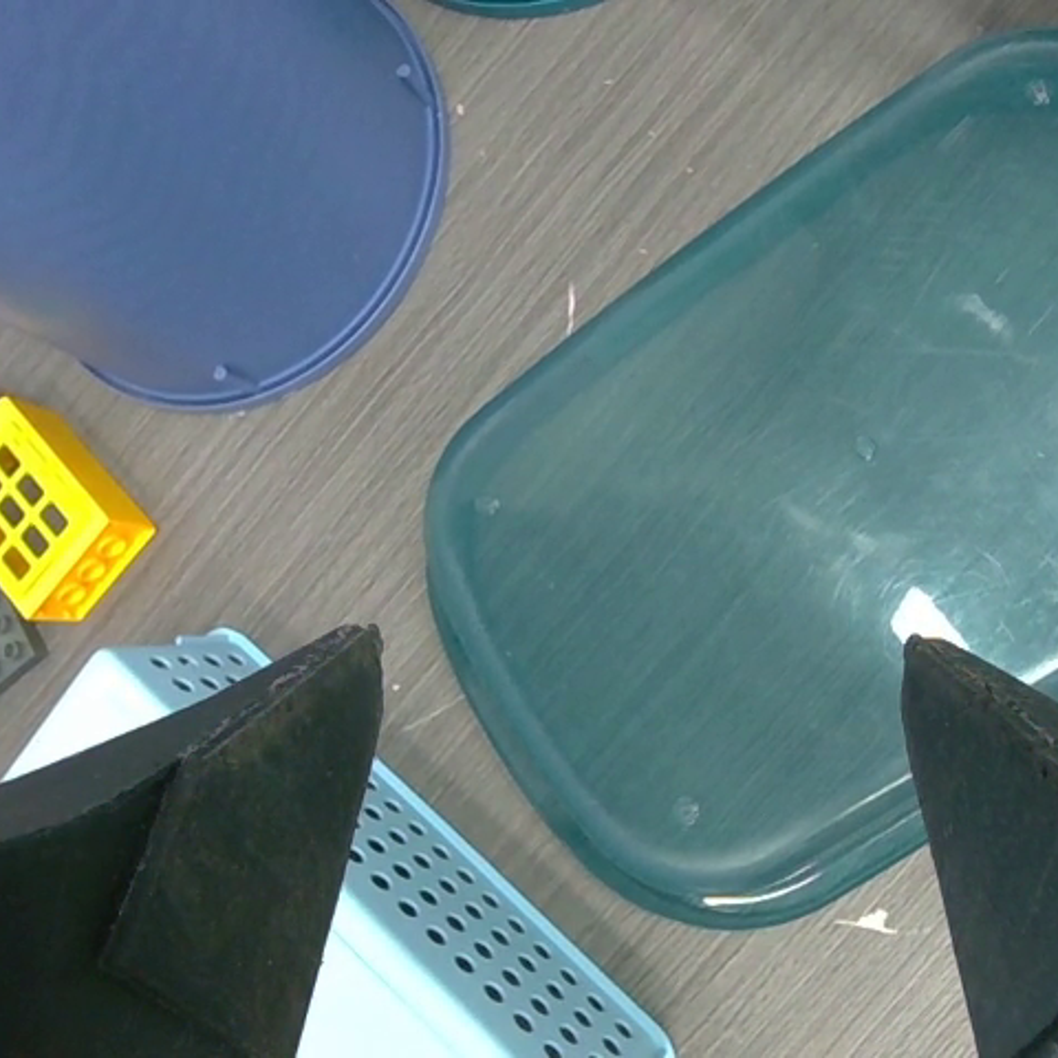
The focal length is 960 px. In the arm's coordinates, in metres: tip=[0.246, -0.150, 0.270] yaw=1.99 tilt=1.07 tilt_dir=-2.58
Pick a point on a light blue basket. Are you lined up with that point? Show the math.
Light blue basket: pixel (457, 979)
Going straight down, the gripper lands at: (794, 689)
Error right in the picture ≈ -0.114 m
Error up in the picture ≈ -0.104 m
Picture right, in the arm's axes = (cos(yaw), sin(yaw)) = (cos(1.99), sin(1.99)) = (-0.407, 0.913)
Picture up, in the arm's axes = (-sin(yaw), cos(yaw)) = (-0.913, -0.407)
Move = error right × picture right + error up × picture up = -0.114 × (-0.407, 0.913) + (-0.104) × (-0.913, -0.407) = (0.141, -0.062) m
Goal = tip + move = (0.246, -0.150) + (0.141, -0.062) = (0.387, -0.212) m
Length of the move = √(0.141² + (-0.062)²) = 0.154 m
Lined up (within 0.02 m)? 0.154 ≥ 0.02, so no
